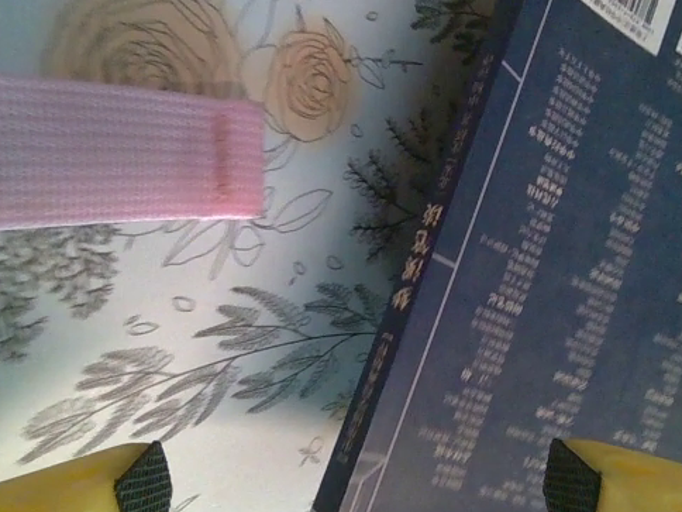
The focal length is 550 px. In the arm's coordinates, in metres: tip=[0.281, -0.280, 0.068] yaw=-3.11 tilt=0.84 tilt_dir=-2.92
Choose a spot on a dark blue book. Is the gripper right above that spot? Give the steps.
Dark blue book: at (596, 279)
Going straight down, the gripper lands at: (188, 369)
Error right in the image ≈ 0.091 m
Error up in the image ≈ 0.011 m
Image right, in the arm's axes = (cos(yaw), sin(yaw)) = (cos(-3.11), sin(-3.11)) = (-1.000, -0.032)
Image up, in the arm's axes = (-sin(yaw), cos(yaw)) = (0.032, -1.000)
Move = error right × image right + error up × image up = 0.091 × (-1.000, -0.032) + 0.011 × (0.032, -1.000) = (-0.091, -0.014) m
Goal = tip + move = (0.281, -0.280) + (-0.091, -0.014) = (0.190, -0.294) m
Distance to move = √((-0.091)² + (-0.014)²) = 0.092 m
Lined up (within 0.02 m)? 0.092 ≥ 0.02, so no
